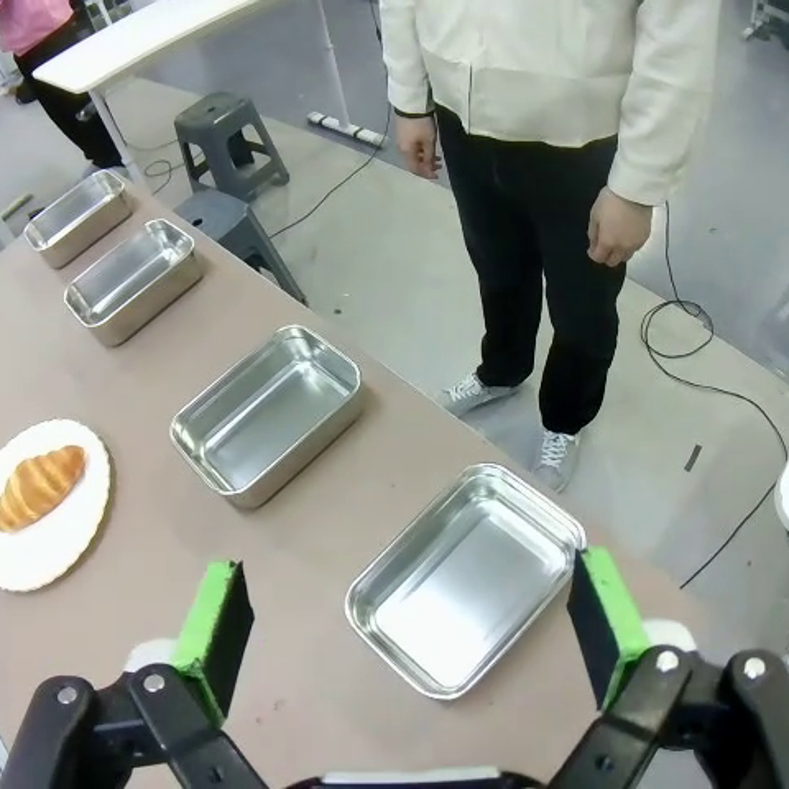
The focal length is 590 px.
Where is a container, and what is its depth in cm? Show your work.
Location: (273, 411)
Opposite edges: (201, 475), (340, 351)
Span in the image = √((340 - 201)² + (475 - 351)²) = 186 px
Physical span ≈ 19.2 cm
Depth = focal length × physical span / span in the image = 590 × 19.2 / 186 = 60.9 cm
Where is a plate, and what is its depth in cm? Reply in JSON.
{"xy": [25, 559], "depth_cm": 57.6}
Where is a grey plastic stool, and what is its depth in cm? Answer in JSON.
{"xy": [211, 124], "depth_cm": 197.5}
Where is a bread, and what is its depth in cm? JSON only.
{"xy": [43, 480], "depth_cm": 59.7}
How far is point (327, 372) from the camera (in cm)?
63.8
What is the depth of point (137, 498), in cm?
60.7
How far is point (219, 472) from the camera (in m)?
0.605
